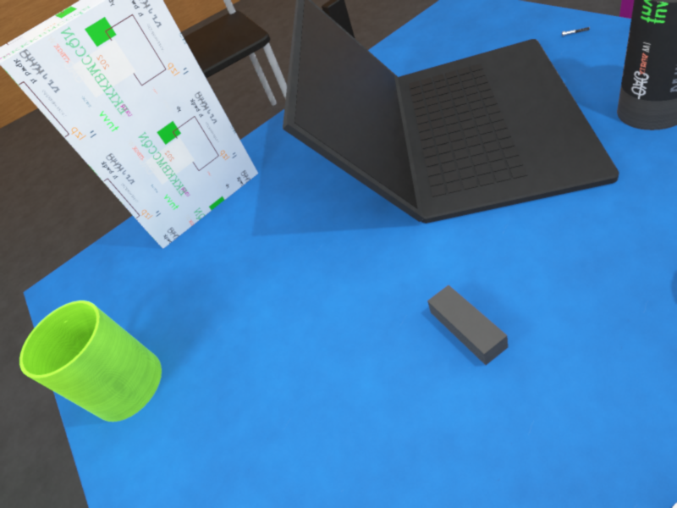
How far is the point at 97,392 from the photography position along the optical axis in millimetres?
481

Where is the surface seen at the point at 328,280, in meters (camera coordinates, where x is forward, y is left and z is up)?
(0.564, 0.011, -0.031)

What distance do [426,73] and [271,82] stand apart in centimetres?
195.1

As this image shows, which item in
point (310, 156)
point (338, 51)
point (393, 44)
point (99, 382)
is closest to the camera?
point (99, 382)

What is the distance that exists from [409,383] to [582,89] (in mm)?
472

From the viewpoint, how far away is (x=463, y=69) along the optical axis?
73.4 cm

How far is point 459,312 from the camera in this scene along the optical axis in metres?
0.460

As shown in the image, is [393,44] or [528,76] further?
[393,44]

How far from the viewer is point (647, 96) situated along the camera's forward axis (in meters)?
0.536

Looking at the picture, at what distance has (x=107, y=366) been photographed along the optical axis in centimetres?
47.7

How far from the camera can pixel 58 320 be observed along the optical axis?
1.666 ft

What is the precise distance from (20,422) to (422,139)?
1622 mm

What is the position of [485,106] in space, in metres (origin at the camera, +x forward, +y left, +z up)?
(0.664, -0.203, 0.204)

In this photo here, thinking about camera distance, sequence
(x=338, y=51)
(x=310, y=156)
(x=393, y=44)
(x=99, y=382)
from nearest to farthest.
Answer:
(x=99, y=382)
(x=338, y=51)
(x=310, y=156)
(x=393, y=44)

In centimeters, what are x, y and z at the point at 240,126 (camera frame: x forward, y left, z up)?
(234.4, 47.8, 62.3)

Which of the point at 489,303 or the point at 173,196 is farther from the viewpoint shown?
the point at 173,196

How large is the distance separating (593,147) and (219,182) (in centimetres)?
49.4

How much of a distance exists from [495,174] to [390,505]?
0.380m

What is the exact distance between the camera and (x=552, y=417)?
39.8 cm

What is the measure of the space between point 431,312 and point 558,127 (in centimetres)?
29.9

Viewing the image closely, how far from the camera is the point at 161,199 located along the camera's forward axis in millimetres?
658

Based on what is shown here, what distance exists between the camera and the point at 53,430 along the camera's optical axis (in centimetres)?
149.9
